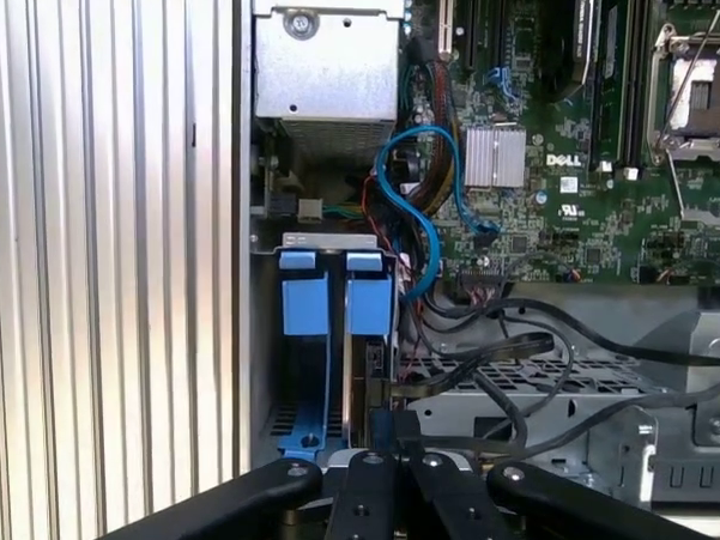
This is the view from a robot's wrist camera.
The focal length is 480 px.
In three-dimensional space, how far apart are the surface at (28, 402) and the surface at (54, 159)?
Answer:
Approx. 201mm
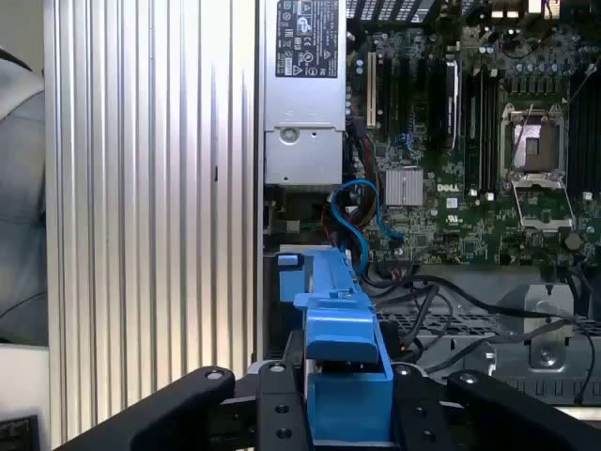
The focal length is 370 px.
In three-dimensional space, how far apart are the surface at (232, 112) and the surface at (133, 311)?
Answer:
Approx. 285mm
